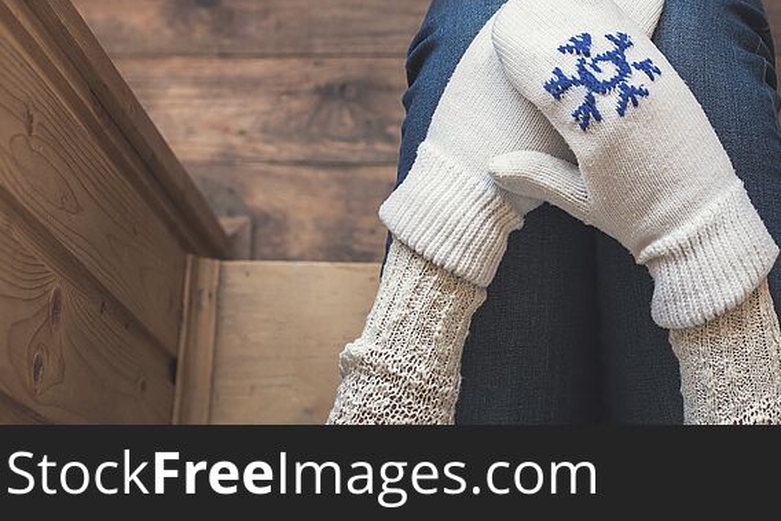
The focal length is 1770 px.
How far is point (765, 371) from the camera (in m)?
1.253
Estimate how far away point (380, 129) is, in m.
1.796
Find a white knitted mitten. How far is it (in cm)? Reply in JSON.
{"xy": [630, 151], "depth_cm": 122.6}
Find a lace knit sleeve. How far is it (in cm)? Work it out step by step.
Location: (407, 347)
Endpoints: (376, 422), (439, 267)
Size in the image = √((439 - 376)² + (422 - 267)²) = 167 px
Actual size ≈ 11.9 cm
Depth = focal length × actual size / size in the image = 1770 × 11.9 / 167 = 126.1 cm
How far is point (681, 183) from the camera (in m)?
1.237
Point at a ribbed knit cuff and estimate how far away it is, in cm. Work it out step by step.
Location: (451, 216)
Endpoints: (406, 178), (501, 259)
Size in the image = √((501 - 406)² + (259 - 178)²) = 125 px
Actual size ≈ 8.9 cm
Depth = focal length × actual size / size in the image = 1770 × 8.9 / 125 = 126.0 cm
